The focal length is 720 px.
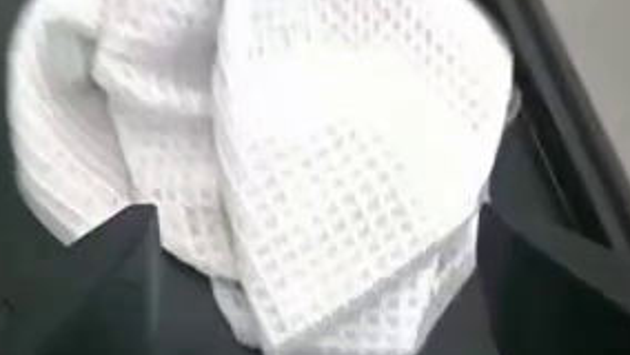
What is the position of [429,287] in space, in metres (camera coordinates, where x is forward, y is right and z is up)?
(0.280, 0.042, -0.041)

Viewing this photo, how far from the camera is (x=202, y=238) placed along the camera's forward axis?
0.271 metres

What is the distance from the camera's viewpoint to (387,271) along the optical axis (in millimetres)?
267

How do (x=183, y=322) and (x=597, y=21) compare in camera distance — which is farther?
(x=597, y=21)

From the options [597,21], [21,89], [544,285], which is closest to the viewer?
[544,285]

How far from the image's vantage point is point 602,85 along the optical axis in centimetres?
133.1

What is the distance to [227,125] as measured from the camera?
263mm

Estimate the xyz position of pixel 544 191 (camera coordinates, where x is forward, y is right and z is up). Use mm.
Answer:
(324, 99, -6)

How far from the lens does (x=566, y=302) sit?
0.085 m

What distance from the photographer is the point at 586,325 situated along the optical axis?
0.266 ft

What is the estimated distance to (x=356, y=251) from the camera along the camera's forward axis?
267mm

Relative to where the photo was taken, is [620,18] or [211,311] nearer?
[211,311]

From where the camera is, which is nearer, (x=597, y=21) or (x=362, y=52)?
(x=362, y=52)

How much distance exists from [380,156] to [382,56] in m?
0.049

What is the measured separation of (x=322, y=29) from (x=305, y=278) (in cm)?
10.2

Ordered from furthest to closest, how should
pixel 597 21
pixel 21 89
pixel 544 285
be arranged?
1. pixel 597 21
2. pixel 21 89
3. pixel 544 285

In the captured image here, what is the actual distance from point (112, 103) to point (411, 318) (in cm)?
14.1

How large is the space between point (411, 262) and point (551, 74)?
114 millimetres

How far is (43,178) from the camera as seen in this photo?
0.267 metres

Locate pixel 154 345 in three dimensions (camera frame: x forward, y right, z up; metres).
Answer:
(0.280, -0.063, -0.065)

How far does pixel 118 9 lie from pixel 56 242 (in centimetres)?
9.6

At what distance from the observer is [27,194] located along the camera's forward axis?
271 millimetres

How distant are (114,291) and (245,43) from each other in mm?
194
